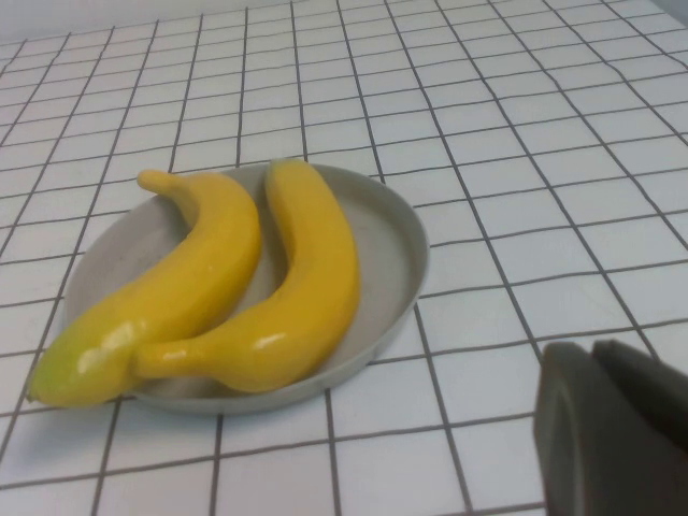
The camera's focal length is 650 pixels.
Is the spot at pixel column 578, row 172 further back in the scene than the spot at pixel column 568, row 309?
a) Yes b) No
a
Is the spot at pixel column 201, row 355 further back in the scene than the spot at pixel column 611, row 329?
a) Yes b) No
b
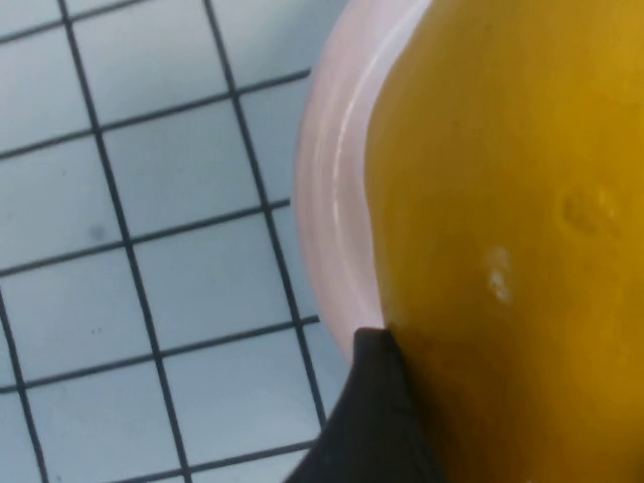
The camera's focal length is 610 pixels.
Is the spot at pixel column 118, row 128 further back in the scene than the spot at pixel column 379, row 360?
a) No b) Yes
b
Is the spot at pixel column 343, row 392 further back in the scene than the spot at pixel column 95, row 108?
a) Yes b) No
b
